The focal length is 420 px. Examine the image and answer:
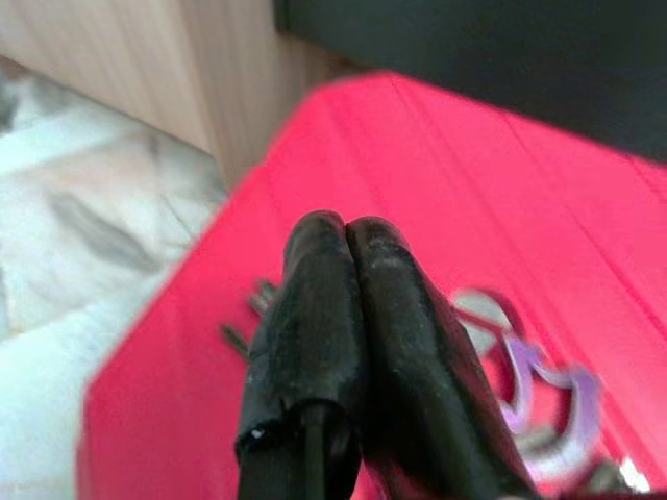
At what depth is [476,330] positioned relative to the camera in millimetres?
166

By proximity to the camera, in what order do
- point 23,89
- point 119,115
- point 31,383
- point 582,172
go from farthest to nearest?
point 23,89
point 119,115
point 31,383
point 582,172

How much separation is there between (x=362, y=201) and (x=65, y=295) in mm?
618

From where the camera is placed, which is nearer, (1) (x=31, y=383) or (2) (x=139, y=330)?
(2) (x=139, y=330)

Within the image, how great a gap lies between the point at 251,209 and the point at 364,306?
150mm

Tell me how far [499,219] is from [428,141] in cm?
5.8

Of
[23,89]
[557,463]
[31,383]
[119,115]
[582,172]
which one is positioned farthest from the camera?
[23,89]

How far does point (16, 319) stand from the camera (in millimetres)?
623

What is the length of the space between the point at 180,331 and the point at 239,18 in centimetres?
51.4

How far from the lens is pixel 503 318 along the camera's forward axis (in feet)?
0.56

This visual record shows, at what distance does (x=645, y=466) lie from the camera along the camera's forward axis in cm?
13.7

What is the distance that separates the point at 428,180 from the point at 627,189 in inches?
3.71

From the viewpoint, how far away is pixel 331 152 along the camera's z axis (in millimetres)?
225

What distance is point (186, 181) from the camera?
76.5 cm

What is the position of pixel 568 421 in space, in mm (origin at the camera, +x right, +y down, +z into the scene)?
(81, 62, 144)

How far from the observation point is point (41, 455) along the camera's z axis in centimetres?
53.2

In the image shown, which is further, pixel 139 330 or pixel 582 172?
pixel 582 172

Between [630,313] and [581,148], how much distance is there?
90mm

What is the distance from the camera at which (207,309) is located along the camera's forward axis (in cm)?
17.7

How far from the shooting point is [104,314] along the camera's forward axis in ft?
2.07

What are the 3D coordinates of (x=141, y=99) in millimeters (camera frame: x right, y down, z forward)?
(-280, -207, 619)

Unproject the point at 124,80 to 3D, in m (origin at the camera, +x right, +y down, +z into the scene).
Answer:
(-0.296, -0.228, 0.603)

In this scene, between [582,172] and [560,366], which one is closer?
[560,366]
